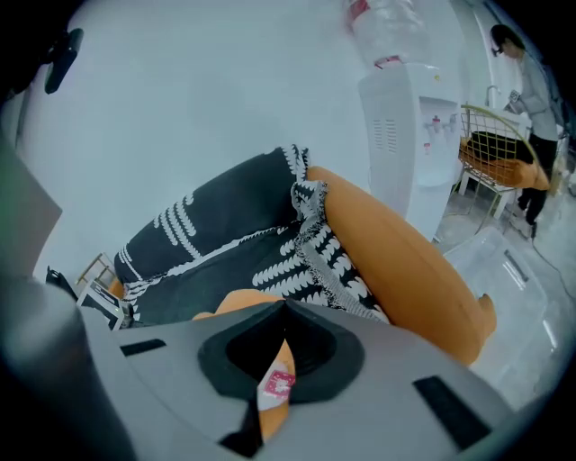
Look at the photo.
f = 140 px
1. Guess how far the point at (182, 236) is from the lens.
534mm
2. What's the difference between how far the point at (192, 250) is and how far the point at (286, 259) is from the camera?
173mm
3. Quick sanity check: the point at (319, 288) more than 490mm out from the camera? Answer yes or no.
No
4. From where the camera stands, is the point at (402, 322) or the point at (186, 197) closer?
The point at (402, 322)
5. For this image, determine the depth of the point at (213, 241).
565mm
6. Distance from the point at (286, 259) to the point at (213, 241)?
376mm
